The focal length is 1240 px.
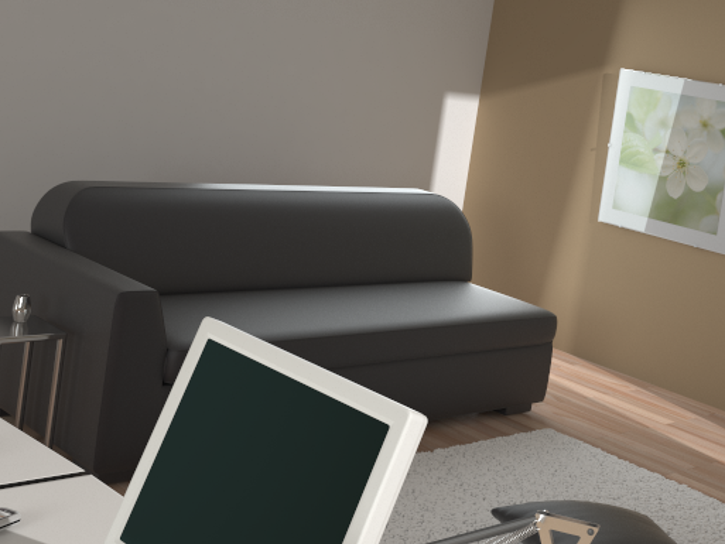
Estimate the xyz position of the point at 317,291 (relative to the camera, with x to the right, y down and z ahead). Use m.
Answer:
(-0.18, 0.08, 5.18)

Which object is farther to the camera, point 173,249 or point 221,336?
point 173,249

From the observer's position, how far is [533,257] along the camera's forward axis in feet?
22.6

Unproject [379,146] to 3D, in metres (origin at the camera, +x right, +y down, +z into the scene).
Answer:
(0.09, -0.68, 6.75)

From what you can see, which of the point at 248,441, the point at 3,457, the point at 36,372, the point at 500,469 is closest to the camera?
the point at 248,441

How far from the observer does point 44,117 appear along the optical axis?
547 cm

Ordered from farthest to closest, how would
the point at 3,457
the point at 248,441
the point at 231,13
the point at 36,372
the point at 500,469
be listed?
the point at 231,13
the point at 500,469
the point at 36,372
the point at 3,457
the point at 248,441

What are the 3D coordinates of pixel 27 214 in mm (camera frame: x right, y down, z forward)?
(-1434, -260, 5538)

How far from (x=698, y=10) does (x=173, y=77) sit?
2.59m

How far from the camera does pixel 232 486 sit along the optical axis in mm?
1773

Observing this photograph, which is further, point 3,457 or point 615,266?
point 615,266

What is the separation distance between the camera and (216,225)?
16.4ft

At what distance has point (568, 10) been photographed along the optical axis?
6.64 metres

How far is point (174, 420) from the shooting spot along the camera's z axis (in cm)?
190

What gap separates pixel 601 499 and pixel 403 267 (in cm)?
151

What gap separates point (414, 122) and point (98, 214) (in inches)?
103

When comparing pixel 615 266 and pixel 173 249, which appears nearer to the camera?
pixel 173 249

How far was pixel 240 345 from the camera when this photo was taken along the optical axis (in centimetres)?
185

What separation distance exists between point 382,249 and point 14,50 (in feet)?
5.79

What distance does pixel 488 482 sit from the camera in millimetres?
4564

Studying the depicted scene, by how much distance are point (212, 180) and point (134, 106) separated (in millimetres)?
575

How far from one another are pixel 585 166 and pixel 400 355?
221cm

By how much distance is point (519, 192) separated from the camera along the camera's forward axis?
22.8 ft
